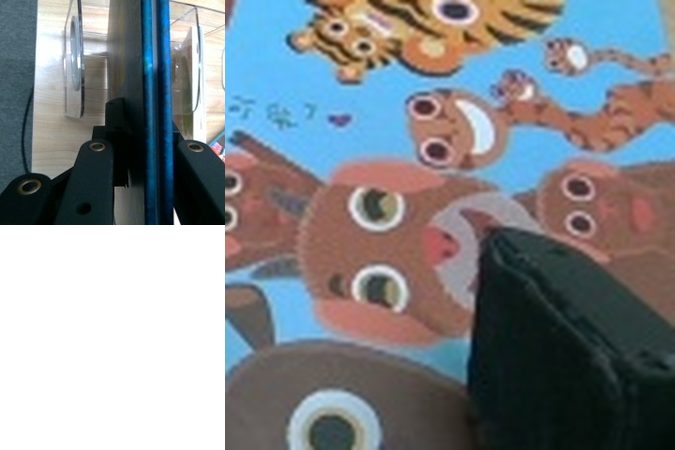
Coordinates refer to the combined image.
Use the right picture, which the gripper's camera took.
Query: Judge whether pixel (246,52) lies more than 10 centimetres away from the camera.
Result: yes
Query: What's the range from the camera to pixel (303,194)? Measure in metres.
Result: 0.127 metres
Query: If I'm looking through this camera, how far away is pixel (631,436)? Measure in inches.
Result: 2.8 inches
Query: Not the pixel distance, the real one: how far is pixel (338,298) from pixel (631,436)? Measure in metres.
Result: 0.055 metres
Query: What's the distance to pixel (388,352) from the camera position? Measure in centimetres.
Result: 11.4 centimetres
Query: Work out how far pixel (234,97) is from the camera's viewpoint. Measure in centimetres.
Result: 13.7 centimetres
